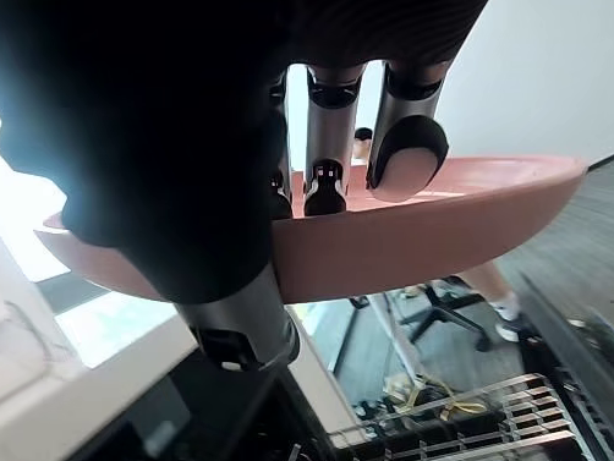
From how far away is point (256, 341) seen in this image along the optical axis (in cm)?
8.4

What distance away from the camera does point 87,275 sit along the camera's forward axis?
4.03 inches

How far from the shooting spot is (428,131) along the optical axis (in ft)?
0.436

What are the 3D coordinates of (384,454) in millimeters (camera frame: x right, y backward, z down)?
(102, -479, 295)

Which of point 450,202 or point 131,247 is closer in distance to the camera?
point 131,247

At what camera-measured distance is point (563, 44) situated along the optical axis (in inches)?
82.97

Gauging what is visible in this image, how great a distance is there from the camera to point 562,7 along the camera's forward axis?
2059mm

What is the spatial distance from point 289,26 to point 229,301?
0.048 meters

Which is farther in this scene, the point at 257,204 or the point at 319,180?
the point at 319,180

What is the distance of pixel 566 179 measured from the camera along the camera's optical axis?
104 millimetres

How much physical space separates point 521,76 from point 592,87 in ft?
1.107

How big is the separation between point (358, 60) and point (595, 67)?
2607 millimetres

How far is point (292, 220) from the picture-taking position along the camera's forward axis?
0.260 feet

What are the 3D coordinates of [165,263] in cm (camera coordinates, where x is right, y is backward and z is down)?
(-2.4, -6.1, 0.6)

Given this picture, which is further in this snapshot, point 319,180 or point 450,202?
point 319,180

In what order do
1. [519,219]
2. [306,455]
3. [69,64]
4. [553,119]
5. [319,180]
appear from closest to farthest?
[69,64], [519,219], [319,180], [306,455], [553,119]

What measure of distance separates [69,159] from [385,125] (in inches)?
4.30

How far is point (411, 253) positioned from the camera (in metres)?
0.086

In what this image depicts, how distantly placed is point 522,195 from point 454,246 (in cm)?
1.9

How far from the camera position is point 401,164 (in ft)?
0.467

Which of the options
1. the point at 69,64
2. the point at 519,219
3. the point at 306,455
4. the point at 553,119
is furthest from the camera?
the point at 553,119

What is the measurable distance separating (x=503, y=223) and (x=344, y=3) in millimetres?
61

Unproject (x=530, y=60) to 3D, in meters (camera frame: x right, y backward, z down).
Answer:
(1.179, -2.180, -0.899)
